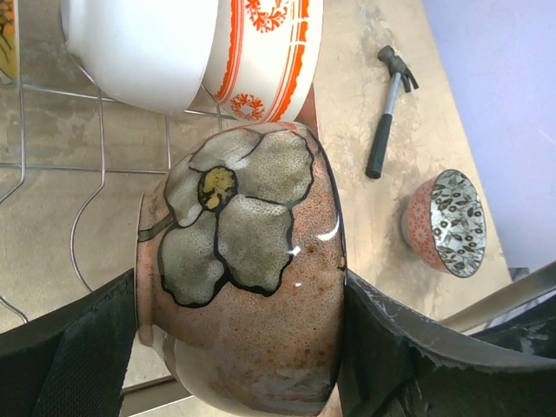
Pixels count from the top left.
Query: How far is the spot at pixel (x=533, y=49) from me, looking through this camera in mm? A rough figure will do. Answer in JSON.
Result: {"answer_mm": 498}
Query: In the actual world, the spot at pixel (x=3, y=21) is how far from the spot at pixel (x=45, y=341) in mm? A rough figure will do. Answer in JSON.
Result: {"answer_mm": 103}
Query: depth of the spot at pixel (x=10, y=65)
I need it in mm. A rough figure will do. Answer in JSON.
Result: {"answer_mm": 128}
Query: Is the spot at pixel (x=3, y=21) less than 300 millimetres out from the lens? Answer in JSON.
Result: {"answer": true}
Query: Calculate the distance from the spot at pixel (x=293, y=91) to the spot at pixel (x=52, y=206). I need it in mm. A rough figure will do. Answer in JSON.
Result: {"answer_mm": 159}
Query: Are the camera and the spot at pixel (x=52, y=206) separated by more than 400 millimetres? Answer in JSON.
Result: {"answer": false}
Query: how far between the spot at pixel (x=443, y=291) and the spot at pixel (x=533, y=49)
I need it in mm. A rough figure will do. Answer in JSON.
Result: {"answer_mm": 336}
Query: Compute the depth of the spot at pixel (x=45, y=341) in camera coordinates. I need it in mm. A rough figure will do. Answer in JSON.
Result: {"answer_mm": 79}
